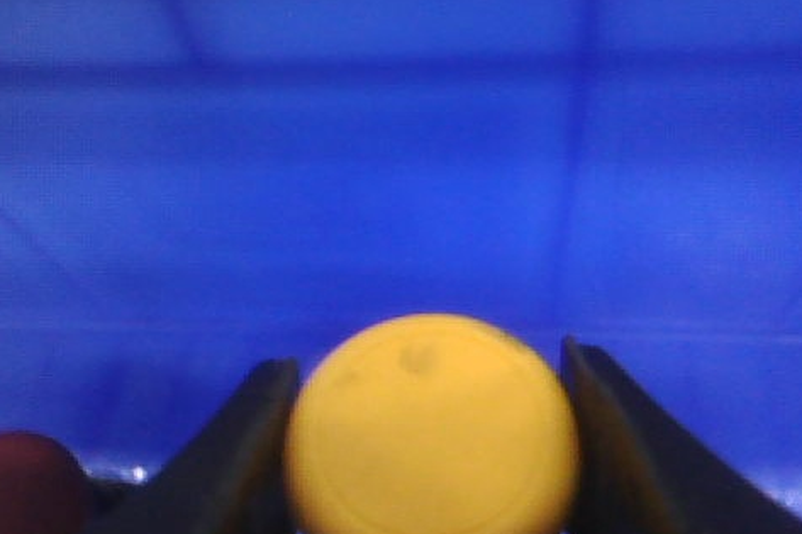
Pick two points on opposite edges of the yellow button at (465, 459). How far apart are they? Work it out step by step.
Actual size ≈ 3.5 cm
Endpoints: (285, 459), (577, 459)
Apparent size = 577 - 285 = 292 px
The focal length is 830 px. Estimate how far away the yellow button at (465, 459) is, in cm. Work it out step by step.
Distance = focal length × actual size / apparent size = 830 × 3.5 / 292 = 9.9 cm
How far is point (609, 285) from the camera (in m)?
0.231
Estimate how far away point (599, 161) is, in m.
0.181
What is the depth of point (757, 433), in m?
0.238
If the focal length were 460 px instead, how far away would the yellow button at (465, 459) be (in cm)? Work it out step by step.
Distance = focal length × actual size / apparent size = 460 × 3.5 / 292 = 5.5 cm
